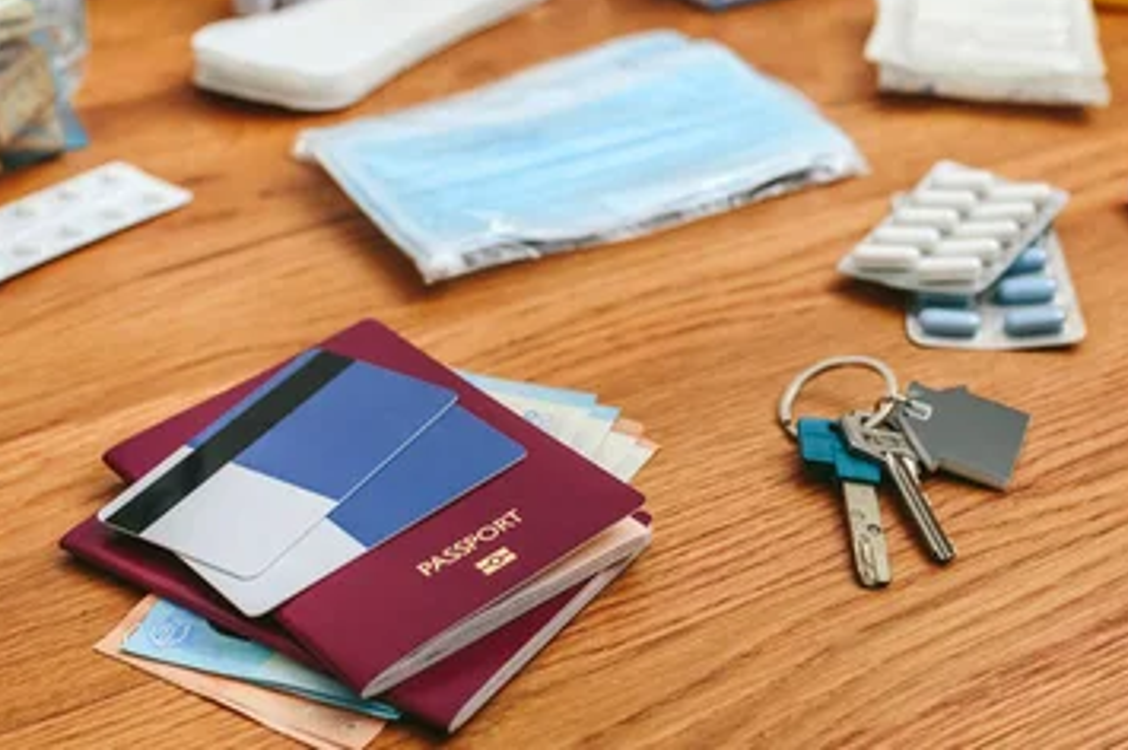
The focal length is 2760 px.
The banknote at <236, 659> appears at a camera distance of 76.4 cm.
